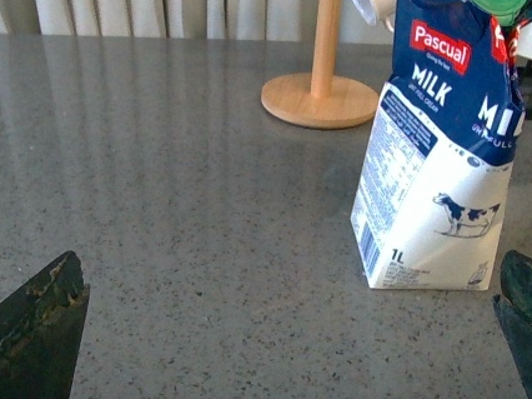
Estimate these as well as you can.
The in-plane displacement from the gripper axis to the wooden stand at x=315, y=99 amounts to 7 cm to the right and 14 cm down.
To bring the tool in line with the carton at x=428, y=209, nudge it right.
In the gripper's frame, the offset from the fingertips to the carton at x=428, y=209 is 9 cm to the right, 9 cm down and 13 cm forward.
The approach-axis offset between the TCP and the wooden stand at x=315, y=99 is 40 cm.
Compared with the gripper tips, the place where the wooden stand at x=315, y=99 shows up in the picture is higher.
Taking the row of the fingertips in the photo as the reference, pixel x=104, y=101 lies above it.
